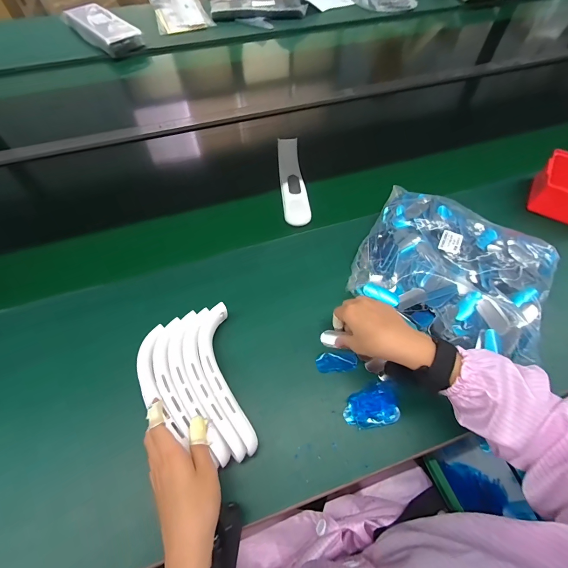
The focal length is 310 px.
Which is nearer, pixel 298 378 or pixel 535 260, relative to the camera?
pixel 298 378

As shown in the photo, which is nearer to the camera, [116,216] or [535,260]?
[535,260]

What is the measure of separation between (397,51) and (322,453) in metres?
1.99

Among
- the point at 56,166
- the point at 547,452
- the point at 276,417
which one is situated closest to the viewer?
the point at 547,452

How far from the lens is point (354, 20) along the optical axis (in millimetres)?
1015

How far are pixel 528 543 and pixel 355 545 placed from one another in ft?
0.73

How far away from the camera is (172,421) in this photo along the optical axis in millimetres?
365

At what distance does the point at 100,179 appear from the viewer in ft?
5.29

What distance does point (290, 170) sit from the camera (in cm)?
65.9

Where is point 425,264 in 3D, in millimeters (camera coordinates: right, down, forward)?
(221, -31, 485)

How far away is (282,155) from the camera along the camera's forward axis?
0.65m

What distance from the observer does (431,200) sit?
0.56 m

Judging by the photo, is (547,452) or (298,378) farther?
(298,378)

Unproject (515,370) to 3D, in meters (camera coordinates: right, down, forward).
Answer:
(0.245, 0.091, 0.328)

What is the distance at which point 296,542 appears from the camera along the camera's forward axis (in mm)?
437

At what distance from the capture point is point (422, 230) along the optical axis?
522mm

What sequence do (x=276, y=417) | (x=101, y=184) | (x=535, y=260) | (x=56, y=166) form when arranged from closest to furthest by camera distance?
(x=276, y=417) < (x=535, y=260) < (x=56, y=166) < (x=101, y=184)

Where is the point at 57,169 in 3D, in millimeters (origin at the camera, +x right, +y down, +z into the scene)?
(-1008, -509, 1379)

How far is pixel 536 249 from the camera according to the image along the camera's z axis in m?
0.51

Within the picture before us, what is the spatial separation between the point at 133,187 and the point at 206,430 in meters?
1.81

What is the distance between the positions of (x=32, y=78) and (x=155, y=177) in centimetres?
114.7

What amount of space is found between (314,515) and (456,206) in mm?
543

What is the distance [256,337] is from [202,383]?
0.11 meters
